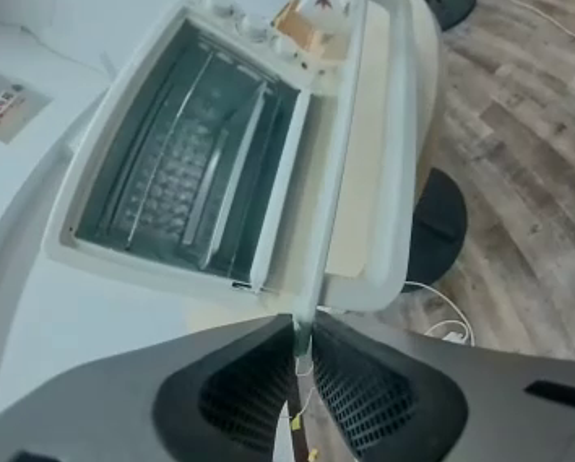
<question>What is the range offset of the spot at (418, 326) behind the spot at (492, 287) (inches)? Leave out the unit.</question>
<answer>7</answer>
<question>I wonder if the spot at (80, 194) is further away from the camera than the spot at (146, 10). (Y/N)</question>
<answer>N</answer>
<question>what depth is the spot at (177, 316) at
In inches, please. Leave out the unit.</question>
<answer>43</answer>
